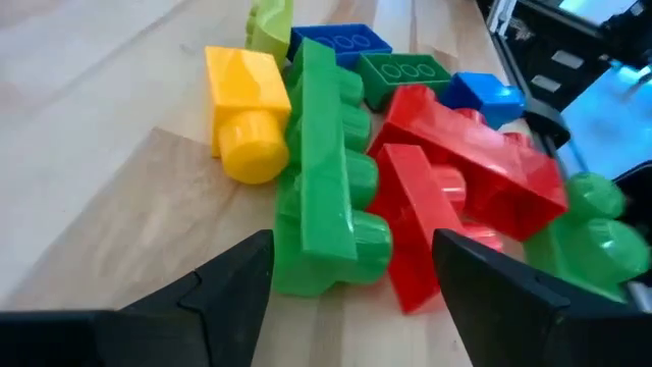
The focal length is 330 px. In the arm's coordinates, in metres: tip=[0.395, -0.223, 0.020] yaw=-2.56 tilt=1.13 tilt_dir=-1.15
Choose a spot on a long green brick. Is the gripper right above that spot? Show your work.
Long green brick: pixel (326, 189)
Where the gripper would land: (358, 244)
Gap right in the image ≈ -0.014 m
Gap up in the image ≈ 0.014 m
Image right, in the arm's axes = (cos(yaw), sin(yaw)) = (cos(-2.56), sin(-2.56)) = (-0.836, -0.549)
Image up, in the arm's axes = (-sin(yaw), cos(yaw)) = (0.549, -0.836)
Move = gap right × image right + gap up × image up = -0.014 × (-0.836, -0.549) + 0.014 × (0.549, -0.836) = (0.019, -0.004) m
Target = tip + move = (0.395, -0.223) + (0.019, -0.004) = (0.414, -0.227) m
Distance to move = √(0.019² + (-0.004)²) = 0.019 m
Lined up (within 0.02 m)? 0.019 < 0.02, so yes
